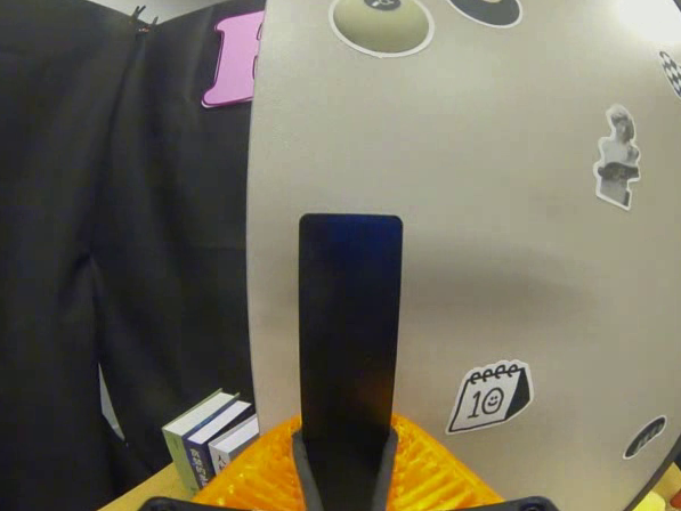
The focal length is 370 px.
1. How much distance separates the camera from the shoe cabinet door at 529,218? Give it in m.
0.150 metres
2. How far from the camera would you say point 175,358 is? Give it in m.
0.715 metres
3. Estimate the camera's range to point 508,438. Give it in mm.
163 millimetres
